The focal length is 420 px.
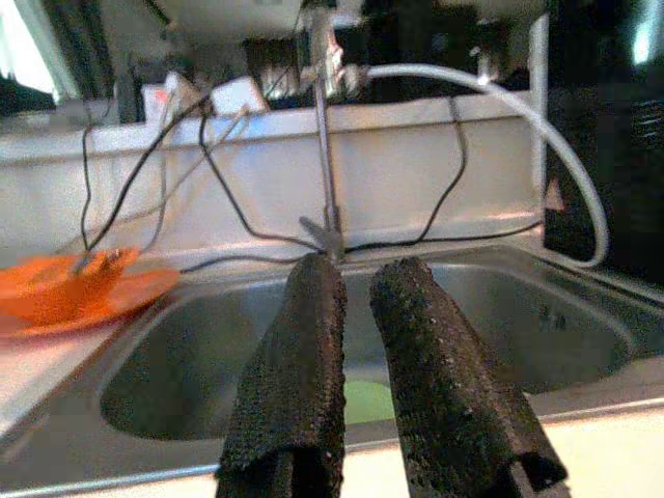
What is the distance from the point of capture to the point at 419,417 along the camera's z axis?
6.9 centimetres

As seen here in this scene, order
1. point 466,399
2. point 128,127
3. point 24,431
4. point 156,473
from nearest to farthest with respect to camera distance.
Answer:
1. point 466,399
2. point 156,473
3. point 24,431
4. point 128,127

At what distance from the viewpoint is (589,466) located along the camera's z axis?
221 millimetres

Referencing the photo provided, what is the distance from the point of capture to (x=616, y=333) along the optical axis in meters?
0.37

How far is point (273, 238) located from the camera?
2.100 feet

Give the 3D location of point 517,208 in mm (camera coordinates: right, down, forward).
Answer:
(326, -62, 721)

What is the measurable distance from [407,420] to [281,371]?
2.6 cm

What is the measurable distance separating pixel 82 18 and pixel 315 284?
2.613ft

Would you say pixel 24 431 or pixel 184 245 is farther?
pixel 184 245

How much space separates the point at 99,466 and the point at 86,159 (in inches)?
20.43

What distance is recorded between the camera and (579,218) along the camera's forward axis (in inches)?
20.34

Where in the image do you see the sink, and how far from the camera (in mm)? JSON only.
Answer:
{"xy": [581, 323], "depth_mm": 422}

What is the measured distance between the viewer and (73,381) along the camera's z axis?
36.6cm

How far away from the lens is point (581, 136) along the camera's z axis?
1.626 feet

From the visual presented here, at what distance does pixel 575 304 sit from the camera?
0.43 meters

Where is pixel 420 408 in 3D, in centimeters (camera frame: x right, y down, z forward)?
(1.5, 2.7, 6.8)

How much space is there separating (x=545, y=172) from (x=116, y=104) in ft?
2.21

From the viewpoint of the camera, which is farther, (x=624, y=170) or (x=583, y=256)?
(x=583, y=256)
